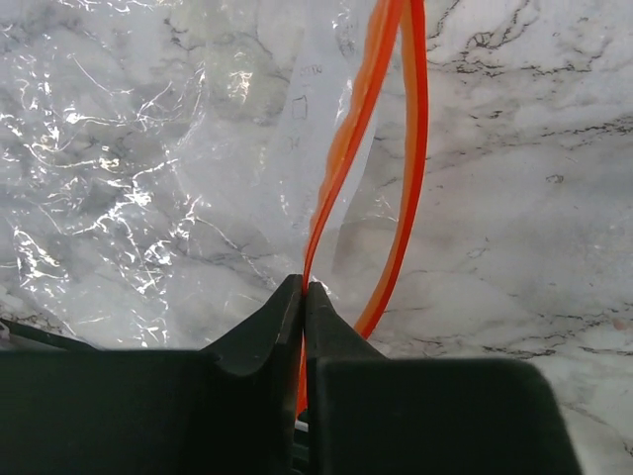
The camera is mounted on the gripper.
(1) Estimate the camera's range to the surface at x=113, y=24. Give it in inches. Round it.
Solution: Somewhere near 8 in.
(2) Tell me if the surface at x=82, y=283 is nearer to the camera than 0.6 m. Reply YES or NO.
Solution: YES
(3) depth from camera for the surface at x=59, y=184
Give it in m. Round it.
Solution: Depth: 0.27 m.
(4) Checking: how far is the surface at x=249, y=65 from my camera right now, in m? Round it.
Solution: That's 0.19 m.
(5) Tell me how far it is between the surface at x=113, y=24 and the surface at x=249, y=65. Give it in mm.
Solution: They're about 90 mm apart.
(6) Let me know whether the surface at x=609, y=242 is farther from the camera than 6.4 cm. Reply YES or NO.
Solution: YES
